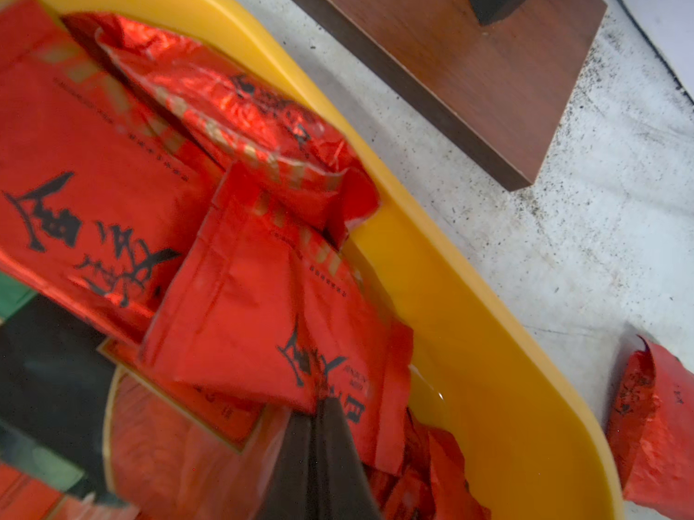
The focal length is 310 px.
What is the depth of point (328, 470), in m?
0.067
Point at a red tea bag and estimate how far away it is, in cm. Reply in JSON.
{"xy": [268, 329], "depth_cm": 8.9}
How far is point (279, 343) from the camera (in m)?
0.090
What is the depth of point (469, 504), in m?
0.123
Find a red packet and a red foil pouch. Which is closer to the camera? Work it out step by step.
Red packet: at (246, 122), depth ≈ 8.3 cm
Red foil pouch: at (672, 442), depth ≈ 17.1 cm
Depths: 8.3 < 17.1
Closer: red packet
